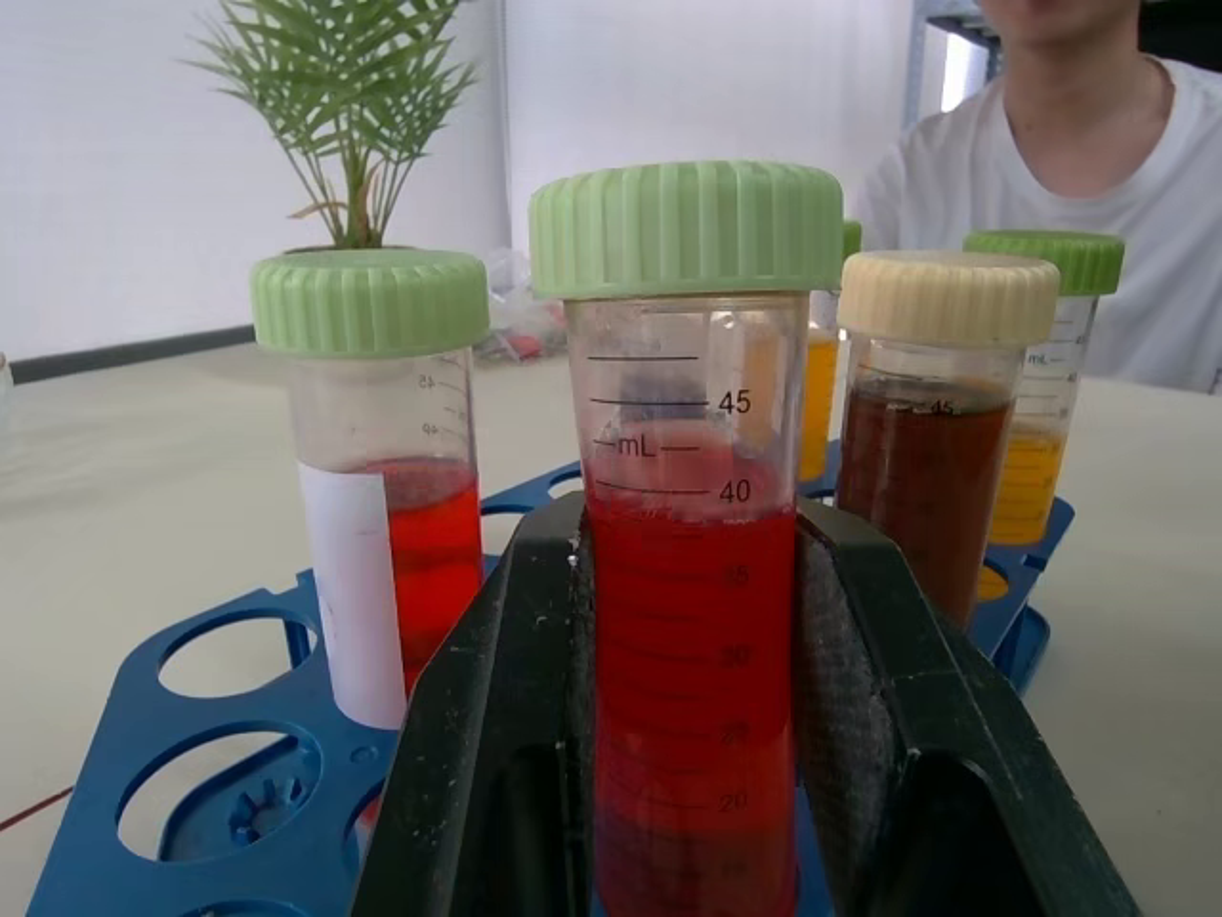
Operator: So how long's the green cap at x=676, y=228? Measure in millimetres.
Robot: 31 millimetres
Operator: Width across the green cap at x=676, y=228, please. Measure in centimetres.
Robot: 1.1 centimetres
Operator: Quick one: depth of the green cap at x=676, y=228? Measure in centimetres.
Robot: 6.8 centimetres
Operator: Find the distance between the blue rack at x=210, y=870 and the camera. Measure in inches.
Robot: 3.9 inches
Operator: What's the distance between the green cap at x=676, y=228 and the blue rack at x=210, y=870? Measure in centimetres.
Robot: 10.0 centimetres
